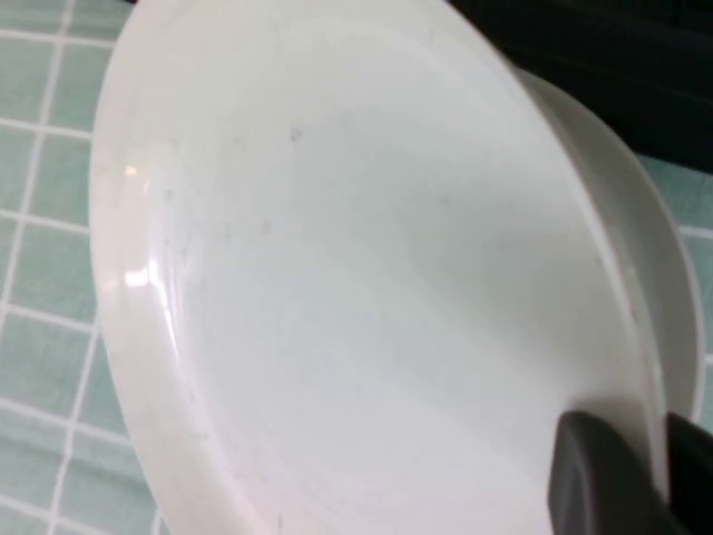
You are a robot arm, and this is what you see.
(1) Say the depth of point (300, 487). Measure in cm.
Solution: 21.6cm, roughly.
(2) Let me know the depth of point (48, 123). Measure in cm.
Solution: 31.3cm from the camera.
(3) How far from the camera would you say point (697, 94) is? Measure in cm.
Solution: 23.1cm.
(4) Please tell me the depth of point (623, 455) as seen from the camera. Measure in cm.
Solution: About 9.6cm from the camera.
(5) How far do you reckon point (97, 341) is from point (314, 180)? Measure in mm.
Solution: approx 162mm
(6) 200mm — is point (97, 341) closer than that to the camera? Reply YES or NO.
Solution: NO.
